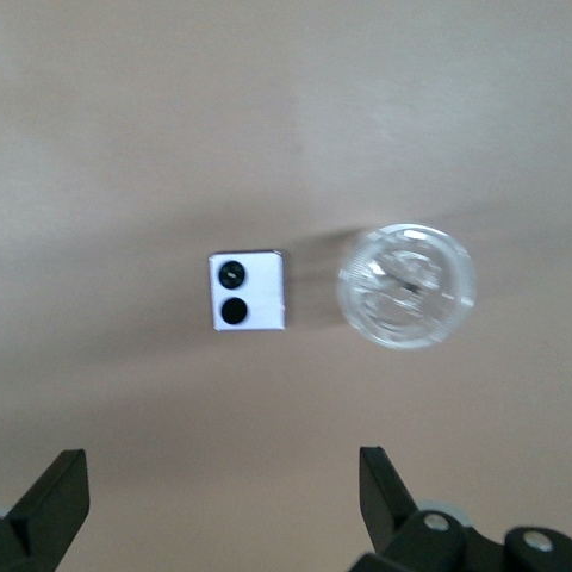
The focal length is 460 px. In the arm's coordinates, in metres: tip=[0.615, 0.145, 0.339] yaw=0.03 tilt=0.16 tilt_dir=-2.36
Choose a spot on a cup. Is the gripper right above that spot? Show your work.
Cup: at (406, 287)
Going straight down, the gripper lands at: (277, 274)
Gap right in the picture ~ 0.105 m
Gap up in the picture ~ 0.016 m, ignoring height (the point only appears below the landing spot because of the viewpoint)
Picture right, in the arm's axes = (cos(yaw), sin(yaw)) = (cos(0.03), sin(0.03)) = (1.000, 0.030)
Picture up, in the arm's axes = (-sin(yaw), cos(yaw)) = (-0.030, 1.000)
Move = gap right * picture right + gap up * picture up = 0.105 * (1.000, 0.030) + 0.016 * (-0.030, 1.000) = (0.105, 0.019) m
New position = tip + move = (0.615, 0.145) + (0.105, 0.019) = (0.720, 0.164) m
Distance to move = sqrt(0.105**2 + 0.019**2) = 0.107 m
Lined up (within 0.02 m)? 0.107 >= 0.02, so no
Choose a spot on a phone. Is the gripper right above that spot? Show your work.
Phone: at (248, 292)
Going straight down, the gripper lands at: (277, 274)
Gap right in the picture ~ -0.032 m
Gap up in the picture ~ -0.020 m
Picture right, in the arm's axes = (cos(yaw), sin(yaw)) = (cos(0.03), sin(0.03)) = (1.000, 0.030)
Picture up, in the arm's axes = (-sin(yaw), cos(yaw)) = (-0.030, 1.000)
Move = gap right * picture right + gap up * picture up = -0.032 * (1.000, 0.030) + (-0.020) * (-0.030, 1.000) = (-0.031, -0.021) m
New position = tip + move = (0.615, 0.145) + (-0.031, -0.021) = (0.584, 0.124) m
Distance to move = sqrt((-0.031)**2 + (-0.021)**2) = 0.037 m
Lined up (within 0.02 m)? 0.037 >= 0.02, so no
